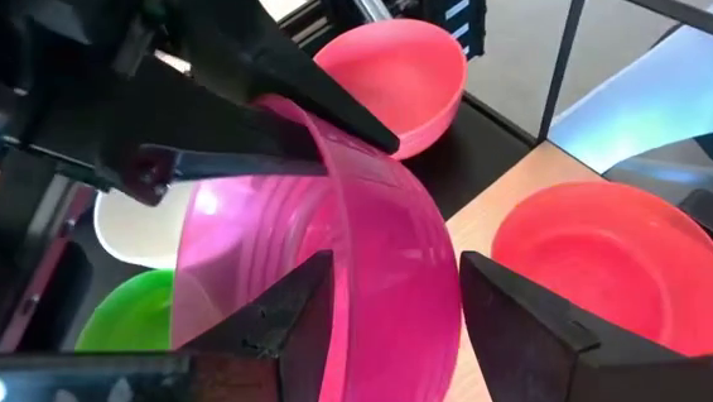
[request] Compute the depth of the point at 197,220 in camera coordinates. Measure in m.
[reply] From the viewpoint of this photo, the point at 197,220 is 0.157 m away.
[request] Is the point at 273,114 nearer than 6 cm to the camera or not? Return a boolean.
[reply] False
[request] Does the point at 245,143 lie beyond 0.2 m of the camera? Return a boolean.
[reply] False
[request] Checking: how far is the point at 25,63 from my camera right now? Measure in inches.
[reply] The depth of the point at 25,63 is 3.7 in.
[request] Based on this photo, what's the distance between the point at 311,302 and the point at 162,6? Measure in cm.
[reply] The segment joining the point at 311,302 and the point at 162,6 has a length of 8.6 cm.
